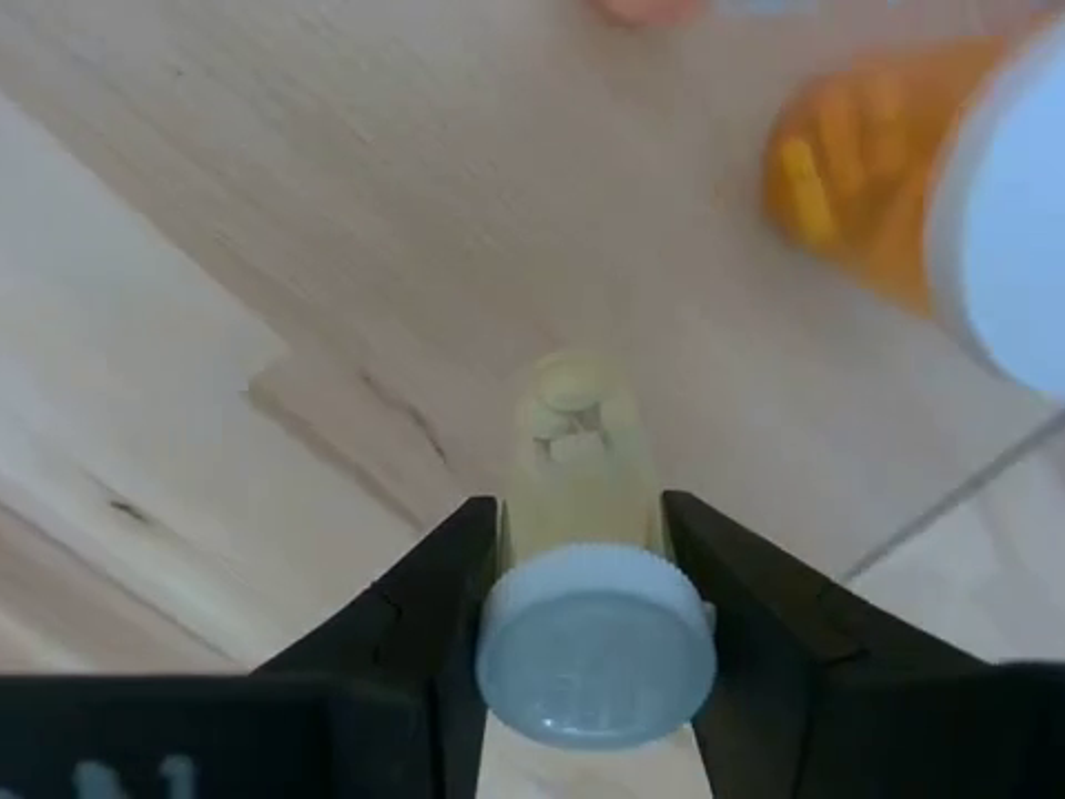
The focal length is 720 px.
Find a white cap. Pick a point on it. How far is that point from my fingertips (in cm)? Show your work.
Where the fingertips would meet: at (561, 524), depth ≈ 10.9 cm
White cap: at (597, 635), depth ≈ 7.3 cm
Forward = object depth - fingertip depth = 7.3 - 10.9 = -3.6 cm
Right of the fingertips ≈ 0.0 cm
Down from the fingertips ≈ 0.5 cm
Distance = sqrt(forward^2 + right^2 + down^2) = sqrt((-3.6)^2 + 0.0^2 + 0.5^2) = 3.6 cm
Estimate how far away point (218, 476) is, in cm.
21.3
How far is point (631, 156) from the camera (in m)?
0.14
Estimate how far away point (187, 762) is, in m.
0.04
